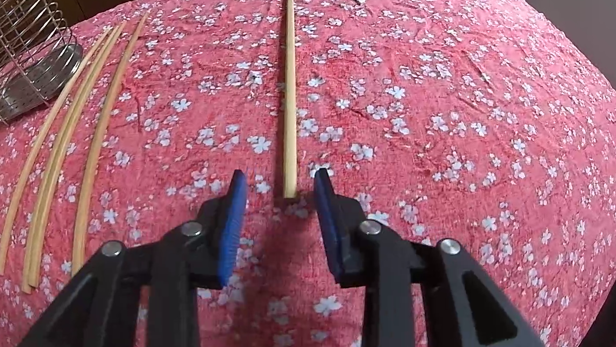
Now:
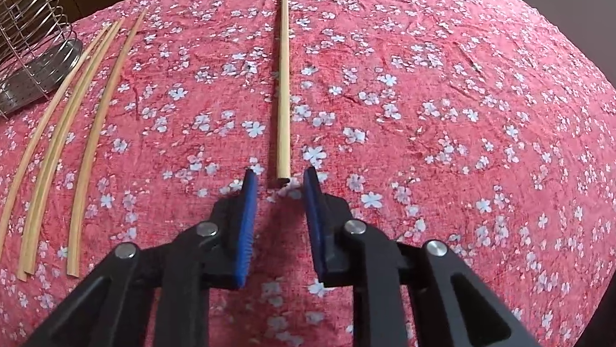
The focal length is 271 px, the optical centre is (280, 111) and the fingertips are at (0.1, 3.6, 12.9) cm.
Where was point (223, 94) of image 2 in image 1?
[227, 107]
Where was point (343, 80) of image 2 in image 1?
[351, 93]
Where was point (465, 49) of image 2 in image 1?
[473, 58]
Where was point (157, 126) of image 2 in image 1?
[159, 139]
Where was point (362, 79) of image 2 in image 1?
[370, 92]
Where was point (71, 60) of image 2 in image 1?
[72, 66]
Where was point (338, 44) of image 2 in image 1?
[345, 53]
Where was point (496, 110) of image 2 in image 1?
[504, 123]
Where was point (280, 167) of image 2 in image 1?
[287, 185]
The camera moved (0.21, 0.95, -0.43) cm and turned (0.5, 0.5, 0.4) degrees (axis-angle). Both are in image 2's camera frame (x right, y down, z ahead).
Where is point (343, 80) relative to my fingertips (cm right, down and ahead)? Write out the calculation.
Same point in image 1: (351, 93)
Lens distortion: small
Corrected for the turn = (351, 93) rotated by (-0.5, -0.5, -0.4) degrees = (348, 95)
Parallax in y = 95 - 80 = 15 px
Pixels from centre = 95 - 111 = -16 px
Depth = (focal length * move down - pixels from centre * move ahead) / parallax = (271 * 0.95 - (-16) * (-0.43)) / 15 = (257.45 - 6.88) / 15 = 250.57 / 15 = 16.7 cm
Right of the camera = (x - centre x) * depth / focal length = (343 - 280) * 16.7 / 271 = 3.9 cm
Down from the camera = (y - centre y) * depth / focal length = (80 - 111) * 16.7 / 271 = -1.9 cm
Offset = (right, down, depth) - fingertips = (3.9, -1.9, 16.7) - (0.1, 3.6, 12.9) = (3.8, -5.5, 3.8) cm
If I closed now, would that point be between the fingertips? no
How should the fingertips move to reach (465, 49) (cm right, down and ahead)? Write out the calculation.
Same point in image 1: (473, 58)
Lens distortion: too large to triangulate
Depth ≈ 19.1 cm
Right of the camera ≈ 16.1 cm
Down from the camera ≈ -5.4 cm
Offset = (right, down, depth) - fingertips = (16.1, -5.4, 19.1) - (0.1, 3.6, 12.9) = (16.0, -9.0, 6.2) cm
If I closed now, would that point be between the fingertips? no
